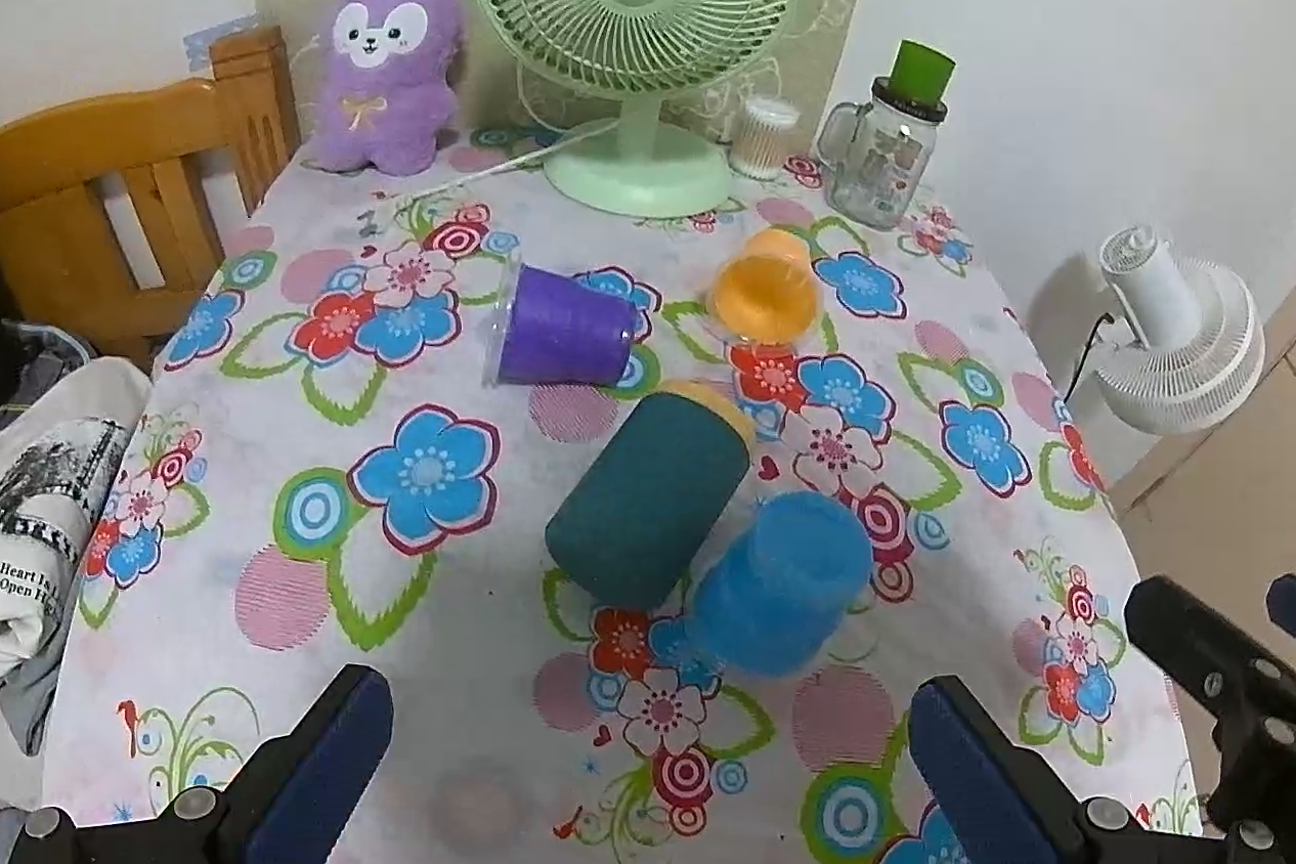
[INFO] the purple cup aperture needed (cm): 8.0
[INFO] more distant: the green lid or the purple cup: green lid
